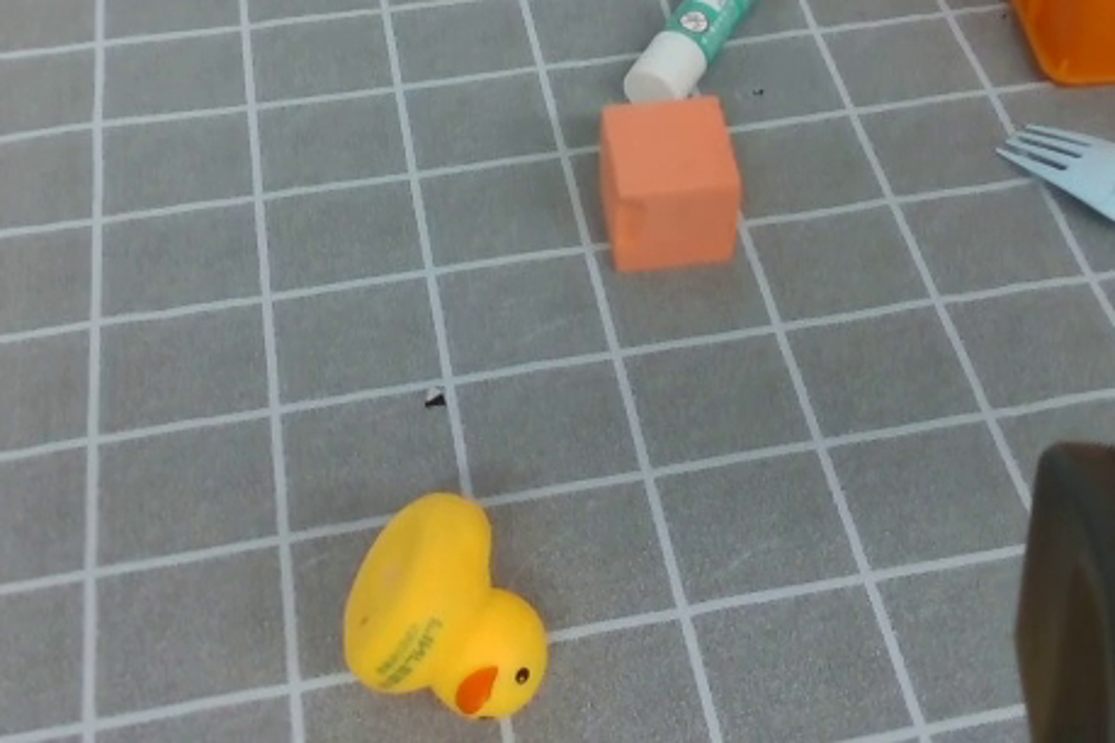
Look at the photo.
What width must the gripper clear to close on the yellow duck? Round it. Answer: 5 cm.
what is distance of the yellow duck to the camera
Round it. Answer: 34 cm.
